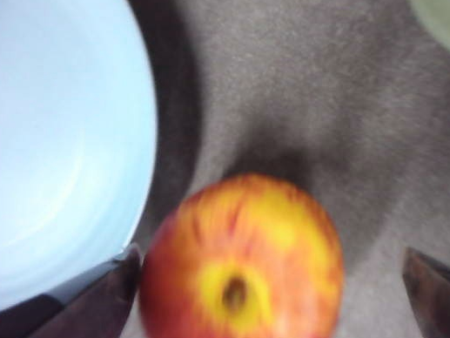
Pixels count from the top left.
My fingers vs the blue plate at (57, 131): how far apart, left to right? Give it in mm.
left: 95 mm

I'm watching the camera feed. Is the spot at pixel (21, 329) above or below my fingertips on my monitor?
below

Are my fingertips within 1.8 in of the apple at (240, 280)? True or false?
true

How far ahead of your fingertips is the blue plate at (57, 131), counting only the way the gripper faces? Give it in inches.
2.2 in

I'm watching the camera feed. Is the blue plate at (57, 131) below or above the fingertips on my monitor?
above

